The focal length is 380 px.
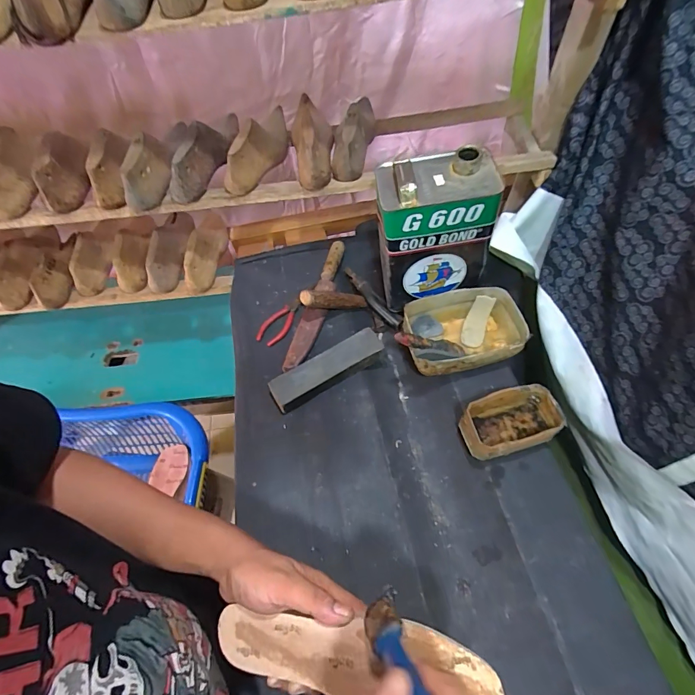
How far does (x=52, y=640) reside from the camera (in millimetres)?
214

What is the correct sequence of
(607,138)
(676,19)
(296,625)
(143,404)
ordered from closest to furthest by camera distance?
(296,625)
(676,19)
(607,138)
(143,404)

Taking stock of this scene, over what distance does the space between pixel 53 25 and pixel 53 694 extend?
23.22 inches

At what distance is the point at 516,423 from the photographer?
0.564m

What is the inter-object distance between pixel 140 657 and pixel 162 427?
2.526 ft

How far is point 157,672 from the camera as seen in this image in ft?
0.915

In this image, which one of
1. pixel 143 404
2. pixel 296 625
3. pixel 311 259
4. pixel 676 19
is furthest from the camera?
pixel 143 404

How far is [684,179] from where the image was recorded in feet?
1.639

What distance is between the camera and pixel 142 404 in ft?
3.010

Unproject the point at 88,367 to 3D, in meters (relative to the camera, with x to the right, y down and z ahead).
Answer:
(-0.672, 0.052, 0.988)

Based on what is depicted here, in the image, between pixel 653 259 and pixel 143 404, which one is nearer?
pixel 653 259

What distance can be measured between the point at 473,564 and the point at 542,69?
85.3 centimetres

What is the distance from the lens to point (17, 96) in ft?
2.498

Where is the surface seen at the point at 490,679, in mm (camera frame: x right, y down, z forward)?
(104, 242, 277)

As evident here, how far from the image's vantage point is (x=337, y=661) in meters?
0.300

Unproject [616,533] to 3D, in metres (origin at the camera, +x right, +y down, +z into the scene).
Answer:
(0.510, 0.353, 0.721)

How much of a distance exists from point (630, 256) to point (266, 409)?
0.608m

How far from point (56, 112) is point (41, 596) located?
0.958 meters

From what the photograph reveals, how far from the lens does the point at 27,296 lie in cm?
77.6

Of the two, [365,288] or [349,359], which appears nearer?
[349,359]

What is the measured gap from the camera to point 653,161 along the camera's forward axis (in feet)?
1.697

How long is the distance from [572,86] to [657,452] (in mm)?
570
